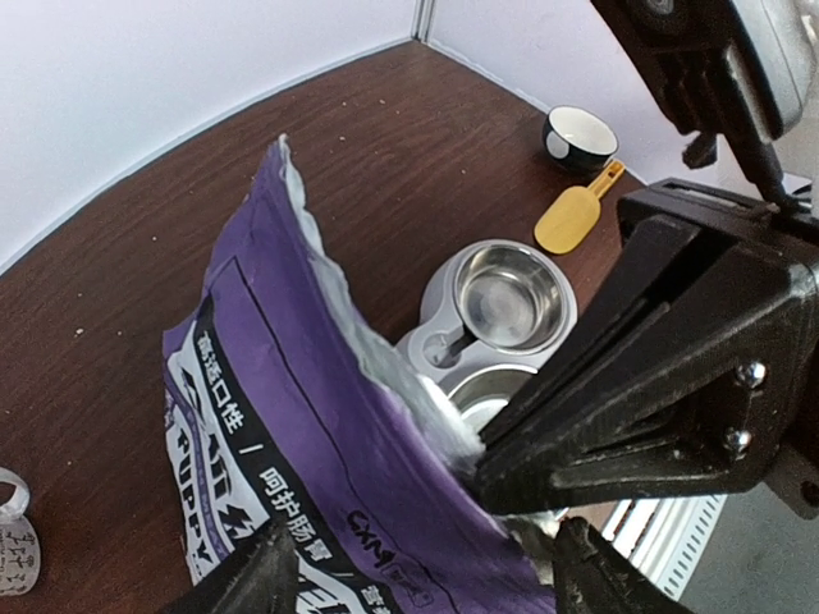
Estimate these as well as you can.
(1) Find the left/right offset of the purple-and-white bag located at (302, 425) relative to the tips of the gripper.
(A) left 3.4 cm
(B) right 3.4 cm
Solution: A
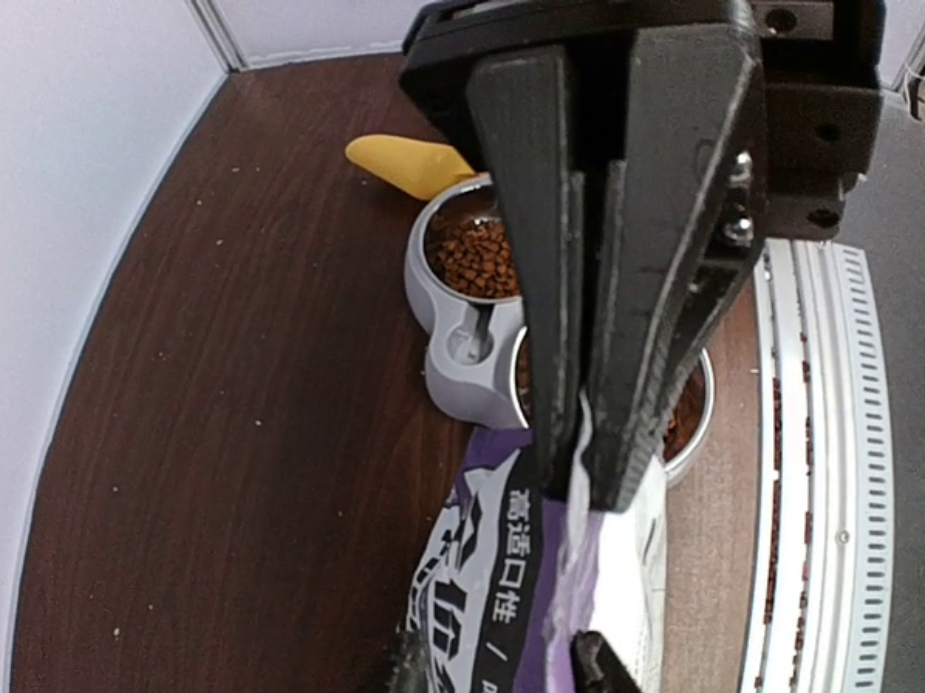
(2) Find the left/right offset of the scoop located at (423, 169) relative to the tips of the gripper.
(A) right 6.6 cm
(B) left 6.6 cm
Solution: B
